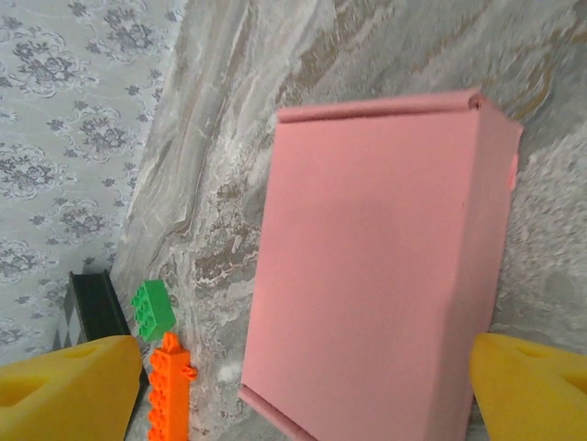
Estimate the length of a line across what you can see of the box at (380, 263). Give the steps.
Real size: about 10.9 cm
Edge pixels: (259, 247), (497, 280)
Size in the image = sqrt((497 - 259)^2 + (280 - 247)^2) = 240 px
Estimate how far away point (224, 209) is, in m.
0.29
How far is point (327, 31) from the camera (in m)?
0.22
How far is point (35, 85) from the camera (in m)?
0.35
